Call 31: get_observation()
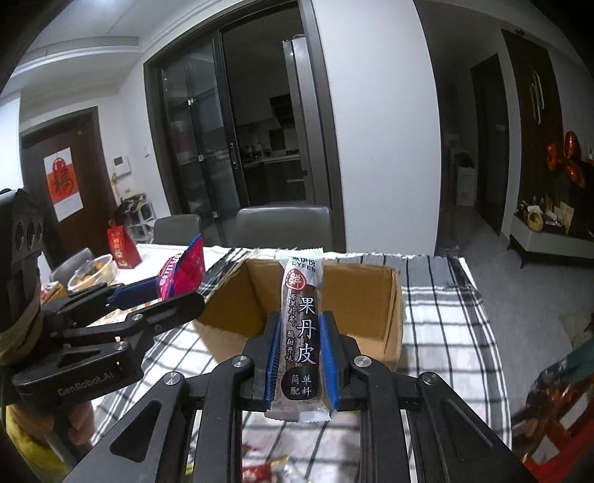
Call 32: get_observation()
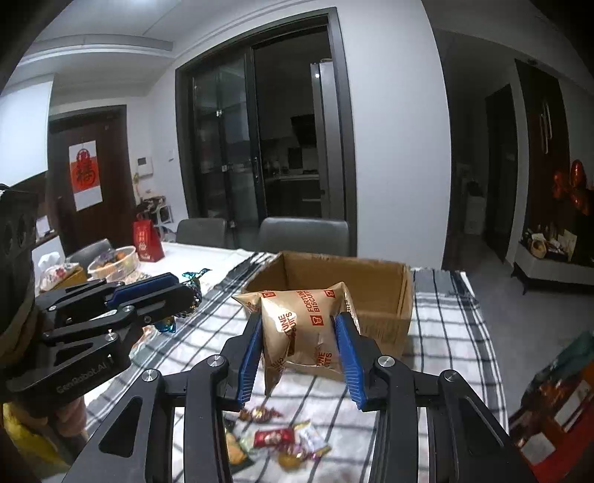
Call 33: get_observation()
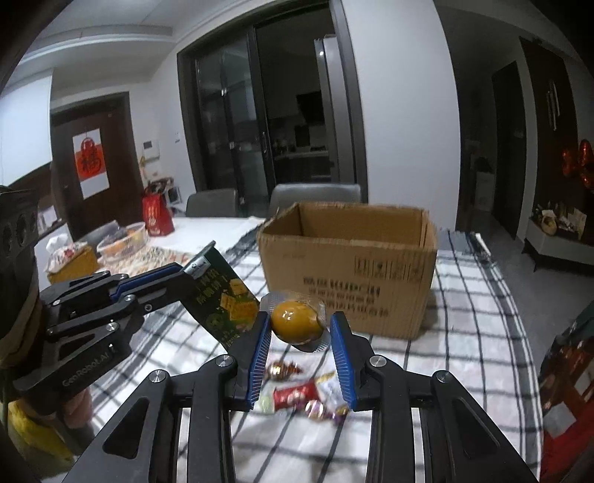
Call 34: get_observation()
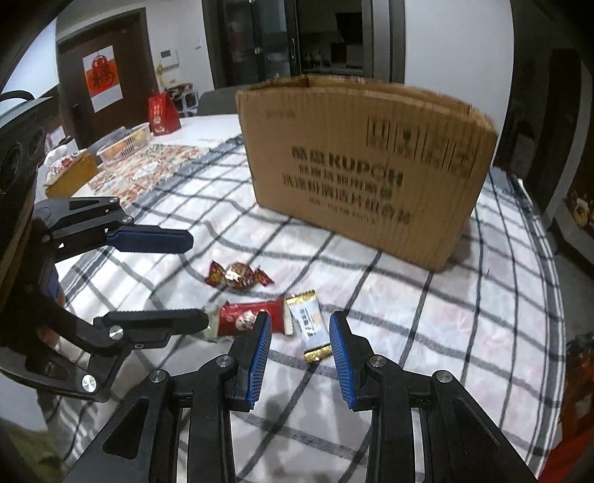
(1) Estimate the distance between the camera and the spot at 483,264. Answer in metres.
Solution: 0.20 metres
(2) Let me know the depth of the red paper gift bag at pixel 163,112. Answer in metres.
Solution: 0.64 metres
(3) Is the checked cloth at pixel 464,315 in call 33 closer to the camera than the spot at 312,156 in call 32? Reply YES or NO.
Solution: YES
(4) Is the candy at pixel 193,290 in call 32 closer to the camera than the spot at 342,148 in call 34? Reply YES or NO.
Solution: YES
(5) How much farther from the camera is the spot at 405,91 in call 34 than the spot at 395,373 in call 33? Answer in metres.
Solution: 0.13 metres
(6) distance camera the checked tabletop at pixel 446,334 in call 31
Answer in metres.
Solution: 0.33 metres
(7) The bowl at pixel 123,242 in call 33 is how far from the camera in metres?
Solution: 0.73 metres
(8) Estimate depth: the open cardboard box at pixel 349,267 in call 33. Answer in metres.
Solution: 0.27 metres
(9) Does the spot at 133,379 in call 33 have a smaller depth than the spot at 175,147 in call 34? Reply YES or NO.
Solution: YES
